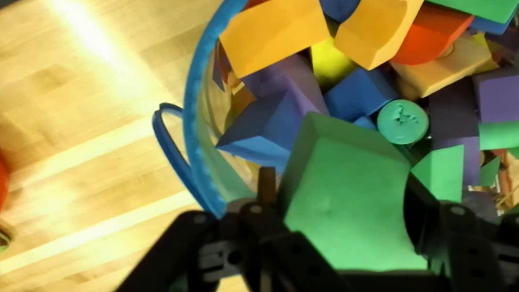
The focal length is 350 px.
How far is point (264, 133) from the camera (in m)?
0.238
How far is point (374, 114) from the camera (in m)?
0.298
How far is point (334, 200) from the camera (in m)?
0.136
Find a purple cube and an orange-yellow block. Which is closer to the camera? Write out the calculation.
Purple cube: at (503, 96), depth ≈ 27.7 cm
Orange-yellow block: at (273, 36), depth ≈ 23.0 cm
Comparison: 23.0 < 27.7
Closer: orange-yellow block
